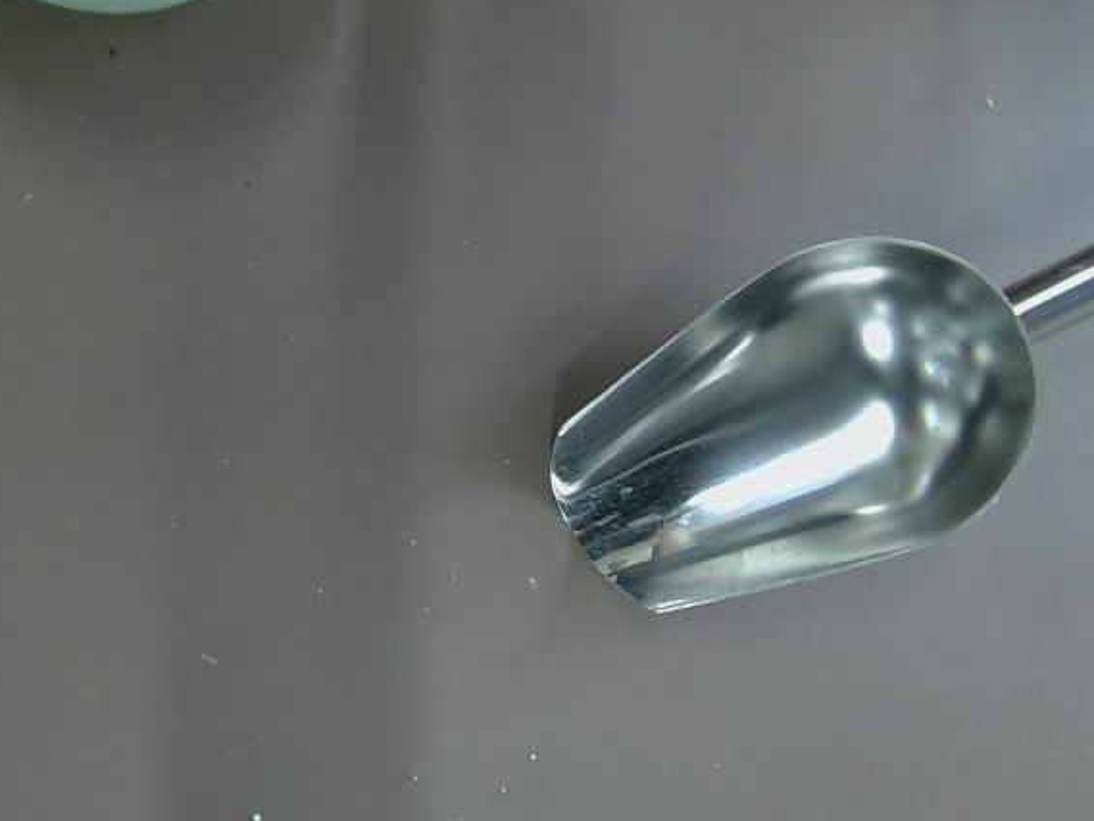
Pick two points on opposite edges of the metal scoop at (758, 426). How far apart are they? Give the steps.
True span: about 14.9 cm
Edge pixels: (553, 482), (1030, 353)
Span in the image = sqrt((1030 - 553)^2 + (482 - 353)^2) = 494 px
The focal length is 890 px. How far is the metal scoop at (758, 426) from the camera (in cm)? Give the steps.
Depth = focal length * true span / span in the image = 890 * 14.9 / 494 = 26.8 cm
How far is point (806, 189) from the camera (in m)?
0.304
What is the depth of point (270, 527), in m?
0.316
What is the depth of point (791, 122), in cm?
30.3
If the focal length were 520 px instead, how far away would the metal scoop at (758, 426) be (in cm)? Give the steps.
Depth = focal length * true span / span in the image = 520 * 14.9 / 494 = 15.7 cm
